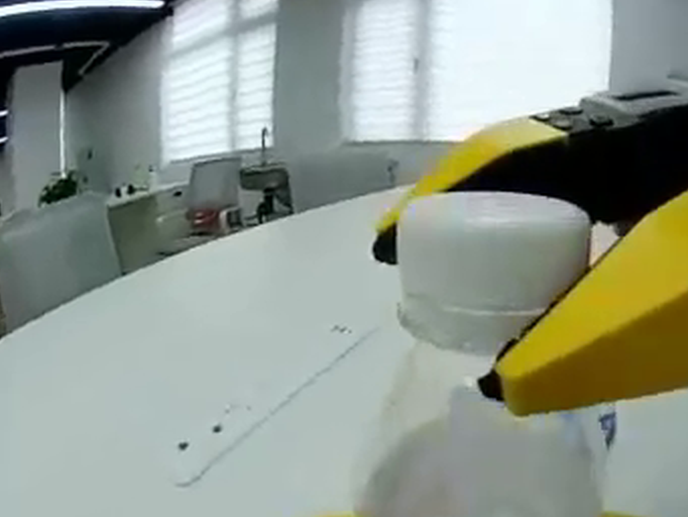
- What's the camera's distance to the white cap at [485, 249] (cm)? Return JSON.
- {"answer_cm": 5.7}
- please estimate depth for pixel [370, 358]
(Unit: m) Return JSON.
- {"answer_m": 0.412}
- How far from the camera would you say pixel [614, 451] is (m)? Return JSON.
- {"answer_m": 0.234}
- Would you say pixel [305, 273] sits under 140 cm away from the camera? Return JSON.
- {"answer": true}
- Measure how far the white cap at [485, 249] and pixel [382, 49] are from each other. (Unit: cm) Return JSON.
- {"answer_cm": 291.0}
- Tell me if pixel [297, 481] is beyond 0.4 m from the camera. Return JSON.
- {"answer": false}
